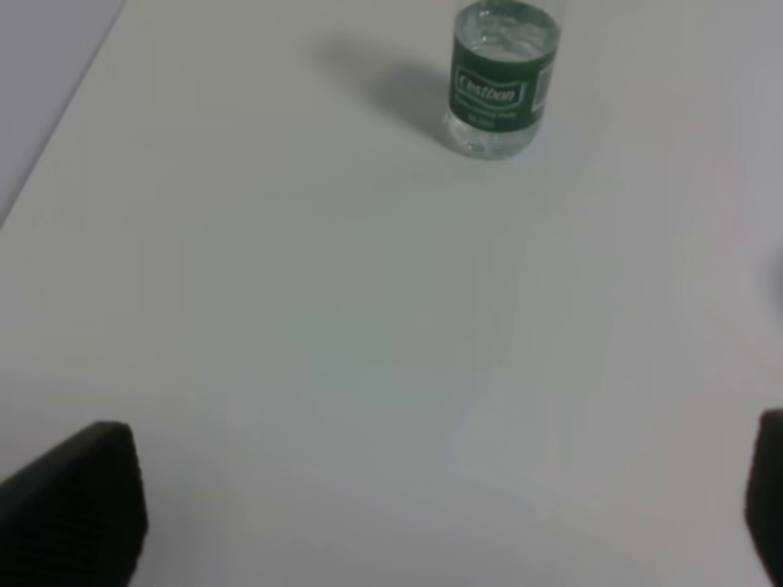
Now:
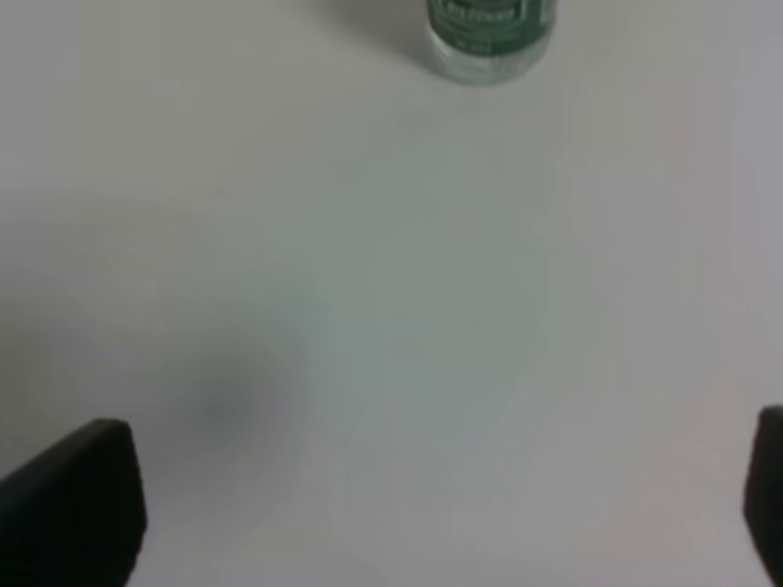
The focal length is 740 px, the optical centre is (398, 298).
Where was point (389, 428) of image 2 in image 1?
[392, 358]
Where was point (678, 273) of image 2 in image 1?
[615, 286]
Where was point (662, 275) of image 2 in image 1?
[603, 287]
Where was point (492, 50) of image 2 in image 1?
[494, 126]
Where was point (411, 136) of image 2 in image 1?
[430, 182]
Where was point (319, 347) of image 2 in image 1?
[346, 301]
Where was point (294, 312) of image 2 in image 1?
[329, 277]
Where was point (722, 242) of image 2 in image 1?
[647, 272]
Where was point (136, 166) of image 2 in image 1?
[224, 174]
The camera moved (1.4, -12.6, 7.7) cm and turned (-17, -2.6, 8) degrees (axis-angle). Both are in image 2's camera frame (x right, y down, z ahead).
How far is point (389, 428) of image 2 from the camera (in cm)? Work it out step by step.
In image 1: (392, 358)
Lens distortion: small
With the camera's turn undone = (392, 358) rotated by (17, 2.6, -8) degrees = (419, 134)
Disparity in y = 134 - 428 = -294 px
Pixels from centre = 134 - 298 = -164 px
Depth = (focal length * move down - pixels from centre * move ahead) / disparity = (740 * (-12.6) - (-164) * 7.7) / (-294) = (-9324 - (-1262.8)) / (-294) = -8061.2 / (-294) = 27.4 cm
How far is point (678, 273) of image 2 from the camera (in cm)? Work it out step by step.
In image 1: (615, 286)
Lens distortion: small
With the camera's turn undone = (615, 286) rotated by (17, 2.6, -8) degrees = (646, 22)
Disparity in y = 22 - 273 = -251 px
Pixels from centre = 22 - 298 = -276 px
Depth = (focal length * move down - pixels from centre * move ahead) / disparity = (740 * (-12.6) - (-276) * 7.7) / (-251) = (-9324 - (-2125.2)) / (-251) = -7198.8 / (-251) = 28.7 cm
